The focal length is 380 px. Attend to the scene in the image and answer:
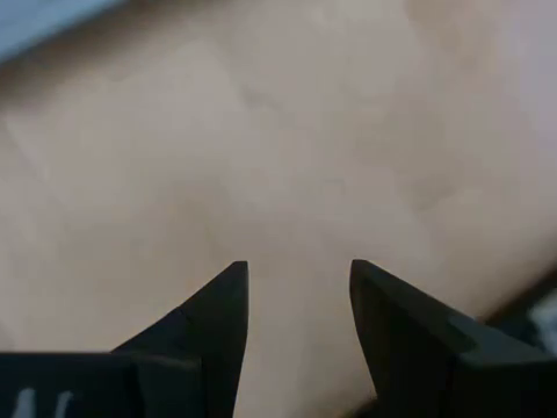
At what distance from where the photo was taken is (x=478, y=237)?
197mm

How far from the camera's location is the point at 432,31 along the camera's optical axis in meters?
0.188

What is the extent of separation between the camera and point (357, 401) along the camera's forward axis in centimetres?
18.6

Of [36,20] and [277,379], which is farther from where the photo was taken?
[277,379]

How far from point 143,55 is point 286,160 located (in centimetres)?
7.8

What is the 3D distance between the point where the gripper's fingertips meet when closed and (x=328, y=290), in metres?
0.077

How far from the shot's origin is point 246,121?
171mm

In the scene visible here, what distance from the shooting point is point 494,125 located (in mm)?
197

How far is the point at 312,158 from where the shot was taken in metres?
0.178

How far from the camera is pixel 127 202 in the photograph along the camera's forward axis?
162mm

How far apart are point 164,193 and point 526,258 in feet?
0.616

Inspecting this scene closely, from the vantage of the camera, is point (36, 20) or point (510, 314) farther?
point (510, 314)

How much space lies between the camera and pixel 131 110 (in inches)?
6.33

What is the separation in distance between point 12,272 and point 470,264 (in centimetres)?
21.6

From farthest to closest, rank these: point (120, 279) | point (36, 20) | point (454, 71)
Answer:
point (454, 71), point (120, 279), point (36, 20)

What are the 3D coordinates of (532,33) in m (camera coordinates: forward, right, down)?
(0.200, 0.130, -0.091)

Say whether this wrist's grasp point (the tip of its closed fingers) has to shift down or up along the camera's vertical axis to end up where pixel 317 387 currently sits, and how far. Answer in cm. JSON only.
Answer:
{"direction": "down", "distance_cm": 6.7}

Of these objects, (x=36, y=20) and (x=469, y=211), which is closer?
(x=36, y=20)

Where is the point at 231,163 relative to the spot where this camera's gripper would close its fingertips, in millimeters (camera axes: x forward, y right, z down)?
(61, -27, -40)

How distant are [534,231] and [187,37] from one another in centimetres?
20.0

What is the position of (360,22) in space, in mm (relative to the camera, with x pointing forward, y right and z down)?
(180, 38, -88)

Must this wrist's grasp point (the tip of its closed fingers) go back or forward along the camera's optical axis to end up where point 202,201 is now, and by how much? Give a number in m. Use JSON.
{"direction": "forward", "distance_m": 0.059}

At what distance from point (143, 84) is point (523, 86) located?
0.189 metres

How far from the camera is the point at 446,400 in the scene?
0.061 meters

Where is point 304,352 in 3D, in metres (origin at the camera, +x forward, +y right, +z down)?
(0.181, 0.012, 0.069)

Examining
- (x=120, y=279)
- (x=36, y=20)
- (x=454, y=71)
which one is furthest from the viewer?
(x=454, y=71)

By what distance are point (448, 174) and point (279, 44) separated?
10.5 centimetres
